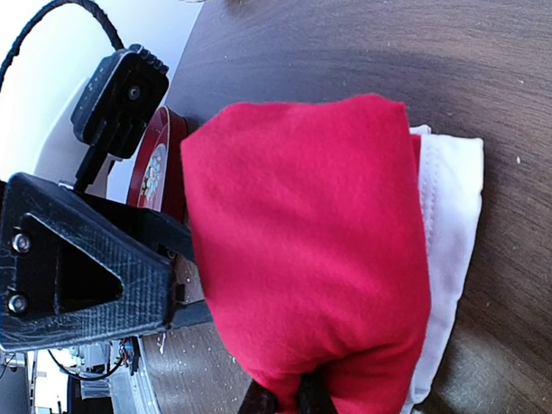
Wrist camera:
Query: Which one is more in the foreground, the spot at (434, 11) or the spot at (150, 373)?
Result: the spot at (434, 11)
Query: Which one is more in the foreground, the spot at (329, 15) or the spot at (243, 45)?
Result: the spot at (329, 15)
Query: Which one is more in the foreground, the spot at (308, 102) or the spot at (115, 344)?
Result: the spot at (308, 102)
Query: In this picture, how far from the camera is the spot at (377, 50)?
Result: about 12 centimeters
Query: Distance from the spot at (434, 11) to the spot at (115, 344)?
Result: about 61 centimeters
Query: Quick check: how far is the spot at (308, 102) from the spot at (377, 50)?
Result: about 5 centimeters
